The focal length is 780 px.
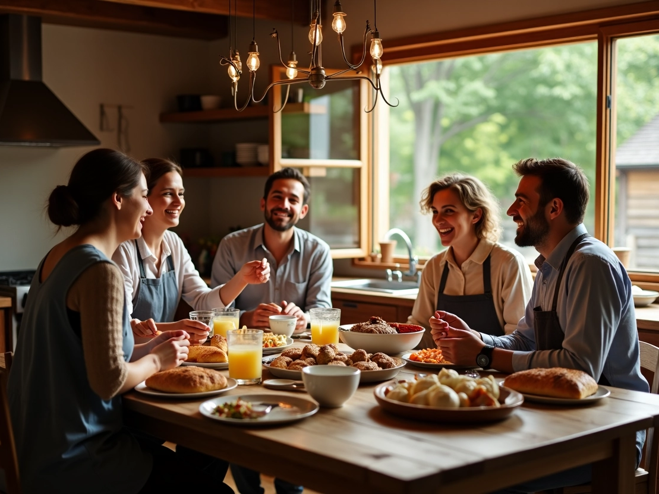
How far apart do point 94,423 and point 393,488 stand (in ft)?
2.96

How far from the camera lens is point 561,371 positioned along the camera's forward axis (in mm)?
1939

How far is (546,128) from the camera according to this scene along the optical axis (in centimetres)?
1316

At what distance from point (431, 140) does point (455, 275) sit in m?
10.4

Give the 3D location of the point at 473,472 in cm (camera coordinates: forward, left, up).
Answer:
(146, -27, -42)

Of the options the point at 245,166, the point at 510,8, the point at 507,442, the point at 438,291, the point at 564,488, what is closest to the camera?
the point at 507,442

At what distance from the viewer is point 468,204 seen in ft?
10.5

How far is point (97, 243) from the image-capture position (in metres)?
2.08

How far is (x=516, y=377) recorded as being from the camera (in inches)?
77.5

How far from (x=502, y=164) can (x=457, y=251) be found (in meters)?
10.8

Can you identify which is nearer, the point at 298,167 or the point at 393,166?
the point at 298,167

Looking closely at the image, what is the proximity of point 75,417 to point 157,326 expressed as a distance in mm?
839

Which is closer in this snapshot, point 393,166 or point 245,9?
point 245,9

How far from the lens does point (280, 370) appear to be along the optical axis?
86.2 inches

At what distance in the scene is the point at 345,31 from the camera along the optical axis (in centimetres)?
492

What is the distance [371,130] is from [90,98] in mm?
1893

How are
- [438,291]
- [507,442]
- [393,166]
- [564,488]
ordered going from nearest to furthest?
1. [507,442]
2. [564,488]
3. [438,291]
4. [393,166]

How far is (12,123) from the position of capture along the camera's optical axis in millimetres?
4355

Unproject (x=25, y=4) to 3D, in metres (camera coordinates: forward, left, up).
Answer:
(4.42, 1.74, 1.38)

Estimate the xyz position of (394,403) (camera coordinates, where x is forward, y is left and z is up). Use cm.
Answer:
(176, -15, -35)

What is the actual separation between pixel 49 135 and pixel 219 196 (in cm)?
153

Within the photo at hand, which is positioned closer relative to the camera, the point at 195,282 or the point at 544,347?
the point at 544,347

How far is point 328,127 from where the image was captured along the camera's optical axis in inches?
185
